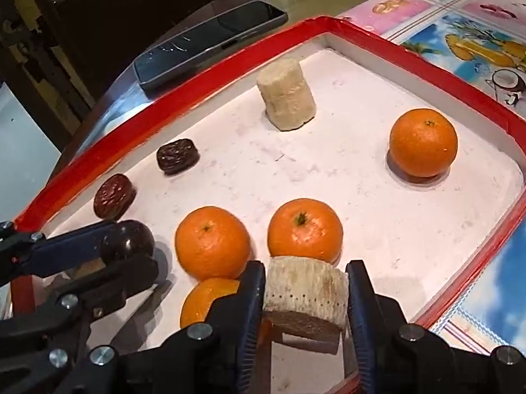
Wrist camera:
Which way would a fan aimed from the pale cut cylinder chunk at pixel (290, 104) at the dark wrinkled date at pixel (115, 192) push the air, left or right as seen by the camera? Left.
If I'm facing the camera, should I look to my left or right of the pale cut cylinder chunk to find the dark wrinkled date? Right.
Reading the picture downward from its upper edge, which comes last, the pale cut cylinder chunk or the dark wrinkled date? The dark wrinkled date.
If this picture were rotated 90 degrees clockwise, which of the pale cut cylinder chunk or the dark wrinkled date would be further left? The dark wrinkled date.
